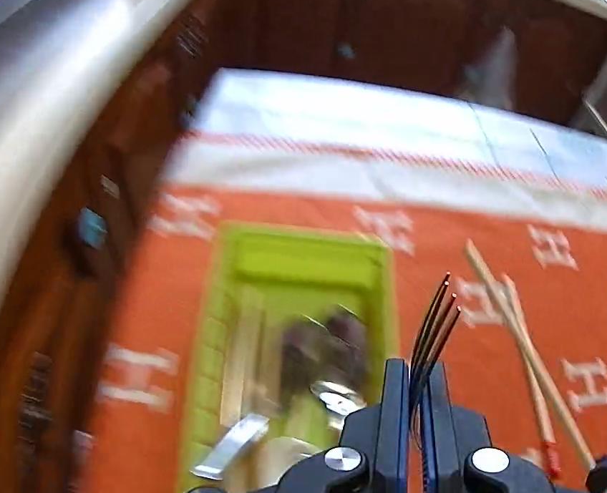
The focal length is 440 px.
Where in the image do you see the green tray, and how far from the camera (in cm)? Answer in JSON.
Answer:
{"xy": [299, 235], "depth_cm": 31.4}

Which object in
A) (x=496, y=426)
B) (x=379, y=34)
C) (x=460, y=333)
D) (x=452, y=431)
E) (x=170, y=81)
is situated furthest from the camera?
(x=379, y=34)

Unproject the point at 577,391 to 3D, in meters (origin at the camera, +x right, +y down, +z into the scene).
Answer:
(0.214, 0.118, 0.288)

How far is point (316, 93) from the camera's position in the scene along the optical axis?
1.739 ft

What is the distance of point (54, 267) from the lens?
377mm

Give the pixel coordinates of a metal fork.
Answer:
(435, 321)

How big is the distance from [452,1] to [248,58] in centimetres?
57.3

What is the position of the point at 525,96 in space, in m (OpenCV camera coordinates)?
(0.658, -0.474, 1.168)

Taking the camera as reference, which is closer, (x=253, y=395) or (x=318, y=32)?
(x=253, y=395)

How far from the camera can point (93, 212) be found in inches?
17.82

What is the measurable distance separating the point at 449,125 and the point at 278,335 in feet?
1.17

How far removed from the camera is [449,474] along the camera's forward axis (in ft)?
0.23

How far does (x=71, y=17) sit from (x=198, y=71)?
468mm

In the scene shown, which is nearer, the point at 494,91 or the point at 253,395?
the point at 253,395

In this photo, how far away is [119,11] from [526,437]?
0.61 metres

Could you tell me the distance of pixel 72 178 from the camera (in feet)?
1.29

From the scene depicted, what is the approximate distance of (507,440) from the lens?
26.5 cm

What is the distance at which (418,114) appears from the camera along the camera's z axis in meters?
0.52

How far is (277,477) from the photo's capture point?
8.91 inches
